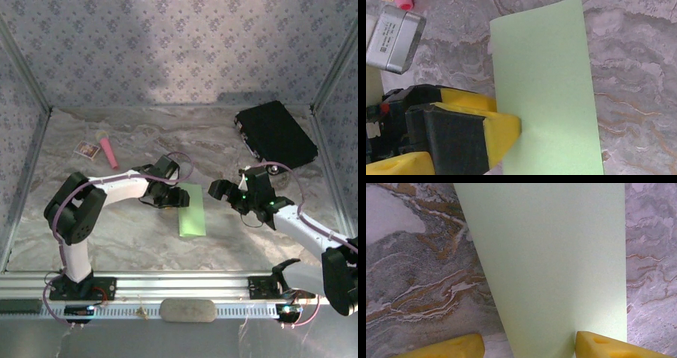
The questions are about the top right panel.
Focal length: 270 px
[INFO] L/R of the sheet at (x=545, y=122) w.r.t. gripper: left
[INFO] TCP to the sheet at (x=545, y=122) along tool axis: 10.9 centimeters
